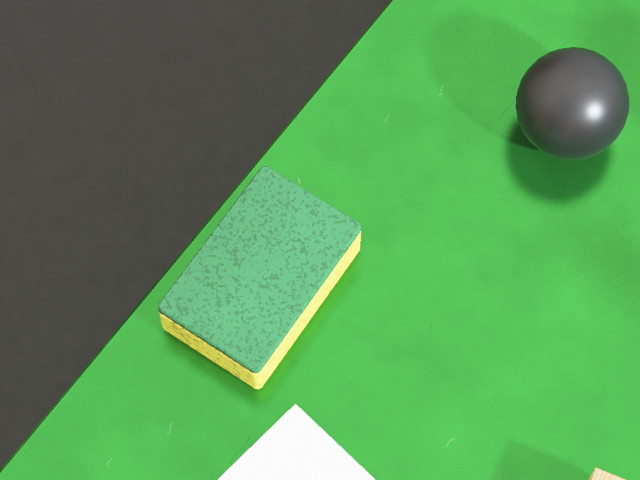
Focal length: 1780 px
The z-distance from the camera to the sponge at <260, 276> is 1011 millimetres.
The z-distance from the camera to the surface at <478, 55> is 1104 millimetres.
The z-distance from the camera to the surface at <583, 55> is 1034 millimetres.
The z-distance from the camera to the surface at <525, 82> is 1043 millimetres.
